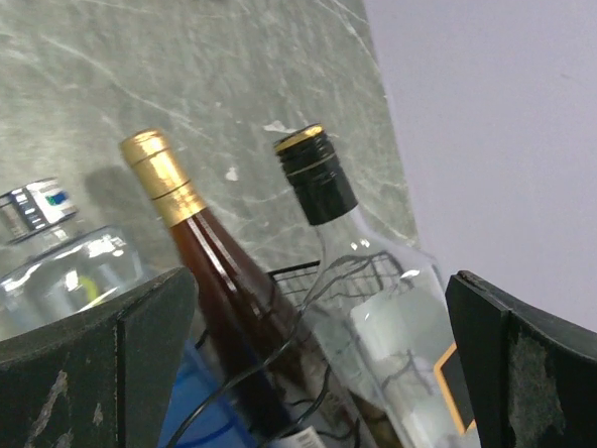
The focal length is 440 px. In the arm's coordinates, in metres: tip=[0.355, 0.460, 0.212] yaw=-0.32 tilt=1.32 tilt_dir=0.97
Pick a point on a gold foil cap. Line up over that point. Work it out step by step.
Gold foil cap: at (164, 177)
Where the gripper would land: (103, 322)
Offset right in the image ~ 0.005 m
Offset up in the image ~ 0.088 m
Image right, in the arm's axes = (cos(yaw), sin(yaw)) = (cos(-0.32), sin(-0.32)) = (0.949, -0.315)
Image up, in the arm's axes = (-sin(yaw), cos(yaw)) = (0.315, 0.949)
Move = offset right * image right + offset up * image up = 0.005 * (0.949, -0.315) + 0.088 * (0.315, 0.949) = (0.032, 0.082) m
New position = tip + move = (0.355, 0.460) + (0.032, 0.082) = (0.387, 0.542) m
Distance to move = sqrt(0.032**2 + 0.082**2) = 0.088 m
Lined up before the move (within 0.02 m)? 0.088 >= 0.02, so no
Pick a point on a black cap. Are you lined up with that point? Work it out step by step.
Black cap: at (320, 180)
Where the gripper would land: (103, 322)
Offset right in the image ~ 0.035 m
Offset up in the image ~ 0.060 m
Image right, in the arm's axes = (cos(yaw), sin(yaw)) = (cos(-0.32), sin(-0.32)) = (0.949, -0.315)
Image up, in the arm's axes = (-sin(yaw), cos(yaw)) = (0.315, 0.949)
Move = offset right * image right + offset up * image up = 0.035 * (0.949, -0.315) + 0.060 * (0.315, 0.949) = (0.052, 0.046) m
New position = tip + move = (0.355, 0.460) + (0.052, 0.046) = (0.407, 0.506) m
Distance to move = sqrt(0.052**2 + 0.046**2) = 0.069 m
Lined up (within 0.02 m)? 0.069 >= 0.02, so no
